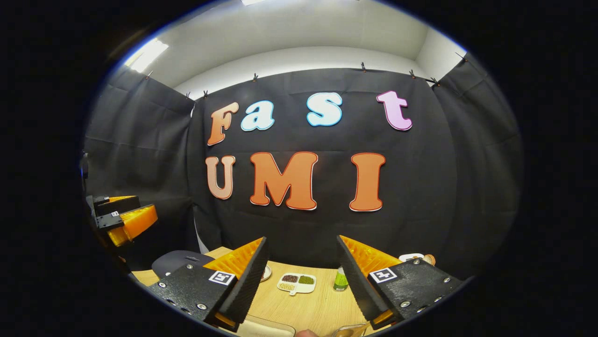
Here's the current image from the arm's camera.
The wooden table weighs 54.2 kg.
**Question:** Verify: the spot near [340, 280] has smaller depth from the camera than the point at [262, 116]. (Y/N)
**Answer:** Y.

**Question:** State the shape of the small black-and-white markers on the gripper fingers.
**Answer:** square

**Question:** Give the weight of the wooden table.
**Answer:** 54.2 kg

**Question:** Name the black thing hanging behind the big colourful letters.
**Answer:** a black cloth backdrop

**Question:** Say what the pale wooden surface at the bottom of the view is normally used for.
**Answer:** putting things on

